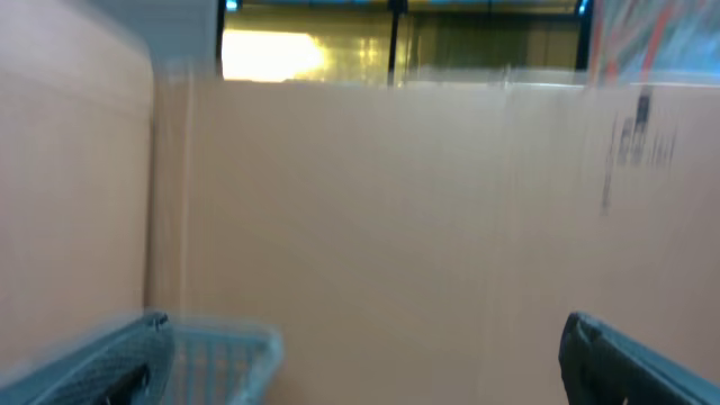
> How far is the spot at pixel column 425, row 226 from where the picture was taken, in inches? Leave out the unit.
28.2
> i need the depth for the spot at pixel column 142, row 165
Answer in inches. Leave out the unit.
31.4
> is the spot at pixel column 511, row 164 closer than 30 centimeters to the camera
No.
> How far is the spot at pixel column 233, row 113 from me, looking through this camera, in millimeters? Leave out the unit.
762
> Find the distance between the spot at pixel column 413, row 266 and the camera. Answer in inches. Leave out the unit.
28.5
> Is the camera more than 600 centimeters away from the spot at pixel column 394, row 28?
No.
